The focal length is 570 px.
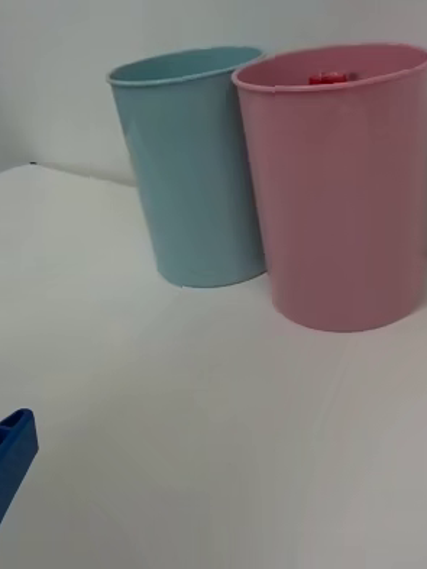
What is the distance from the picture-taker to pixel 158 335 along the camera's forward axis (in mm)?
556

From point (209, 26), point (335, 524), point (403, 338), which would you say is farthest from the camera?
point (209, 26)

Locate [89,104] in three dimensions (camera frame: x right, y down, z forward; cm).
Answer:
(-19.6, -28.4, 89.8)

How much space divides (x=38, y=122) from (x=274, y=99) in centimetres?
73.6

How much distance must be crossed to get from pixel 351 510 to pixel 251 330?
0.21 metres

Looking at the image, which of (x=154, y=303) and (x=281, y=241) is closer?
(x=281, y=241)

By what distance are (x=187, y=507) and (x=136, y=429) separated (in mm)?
89

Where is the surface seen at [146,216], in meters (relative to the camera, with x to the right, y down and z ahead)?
(-0.071, -0.074, 0.619)

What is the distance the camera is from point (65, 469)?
0.43 m

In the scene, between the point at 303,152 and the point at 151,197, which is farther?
the point at 151,197

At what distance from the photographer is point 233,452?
41.3 cm

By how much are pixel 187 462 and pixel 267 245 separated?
211 mm

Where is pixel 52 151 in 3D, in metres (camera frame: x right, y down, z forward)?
(-0.294, -0.245, 1.052)

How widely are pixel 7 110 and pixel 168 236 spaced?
0.67m

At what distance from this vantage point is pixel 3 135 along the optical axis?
115.7cm

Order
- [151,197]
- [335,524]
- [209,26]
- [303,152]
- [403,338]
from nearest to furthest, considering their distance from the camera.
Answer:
[335,524], [303,152], [403,338], [151,197], [209,26]

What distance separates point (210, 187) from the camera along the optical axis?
54.8 cm

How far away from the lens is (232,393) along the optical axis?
0.47 metres

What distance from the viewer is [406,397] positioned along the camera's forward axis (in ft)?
1.40

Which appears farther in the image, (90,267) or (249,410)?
(90,267)

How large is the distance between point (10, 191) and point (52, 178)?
75 mm

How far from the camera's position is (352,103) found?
0.40 m

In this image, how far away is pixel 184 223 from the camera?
22.76 inches
